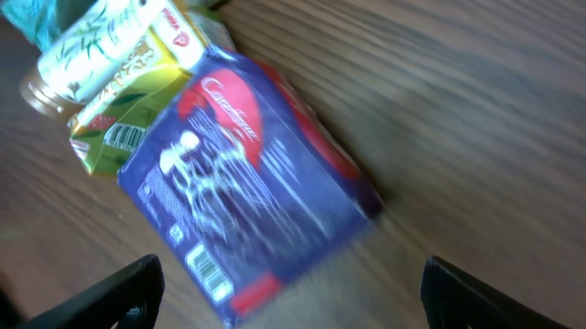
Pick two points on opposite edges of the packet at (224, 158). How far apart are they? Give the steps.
Physical size ≈ 12.0 cm
Opposite edges: (177, 96), (309, 269)
Size in pixels = √((309 − 177)² + (269 − 96)²) = 218 px
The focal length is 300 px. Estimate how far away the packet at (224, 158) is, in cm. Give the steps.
Distance from the camera = focal length × physical size / size in pixels = 300 × 12.0 / 218 = 16.5 cm
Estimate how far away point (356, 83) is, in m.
0.19
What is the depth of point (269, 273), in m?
0.16
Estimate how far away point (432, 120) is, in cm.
17.6
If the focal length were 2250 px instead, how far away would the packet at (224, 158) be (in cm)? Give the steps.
Distance from the camera = focal length × physical size / size in pixels = 2250 × 12.0 / 218 = 123.9 cm
